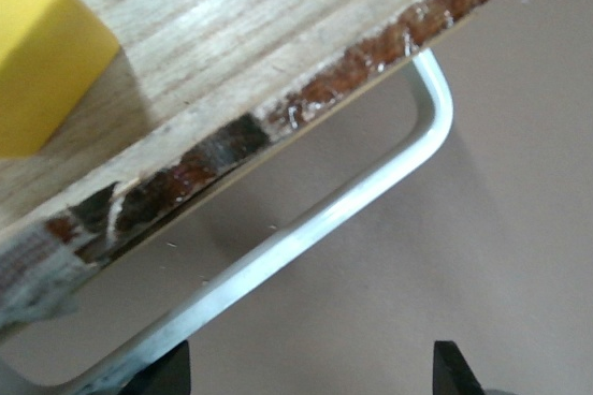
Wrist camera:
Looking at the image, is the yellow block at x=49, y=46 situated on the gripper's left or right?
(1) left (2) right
(1) left

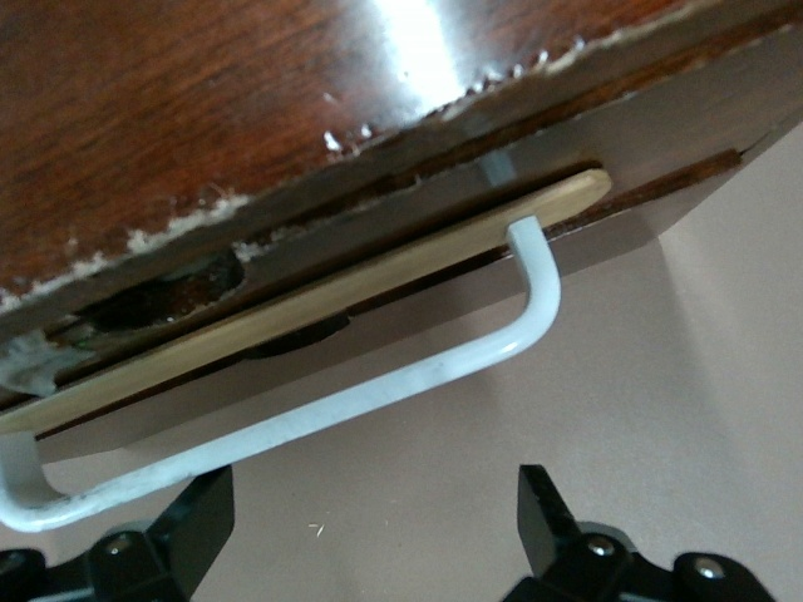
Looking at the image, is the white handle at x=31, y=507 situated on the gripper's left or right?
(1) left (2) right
(1) left

